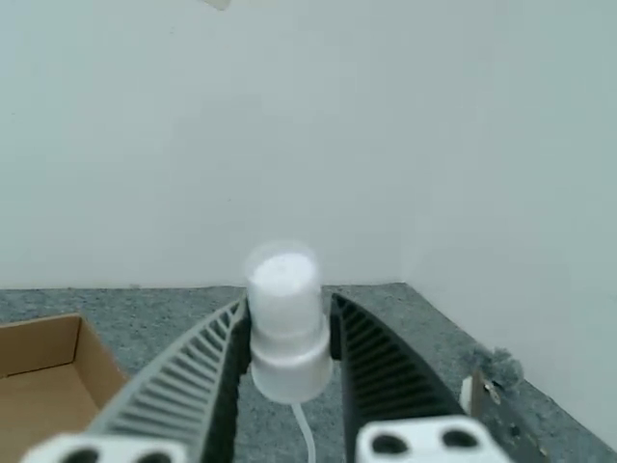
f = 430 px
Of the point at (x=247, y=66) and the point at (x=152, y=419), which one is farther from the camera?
the point at (x=247, y=66)
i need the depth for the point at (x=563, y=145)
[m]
about 0.68 metres
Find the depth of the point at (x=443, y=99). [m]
about 0.76 metres
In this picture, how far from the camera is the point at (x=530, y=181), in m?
about 0.72 metres
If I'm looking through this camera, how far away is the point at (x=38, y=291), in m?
about 0.53 metres
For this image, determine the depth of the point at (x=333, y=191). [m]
about 0.74 metres
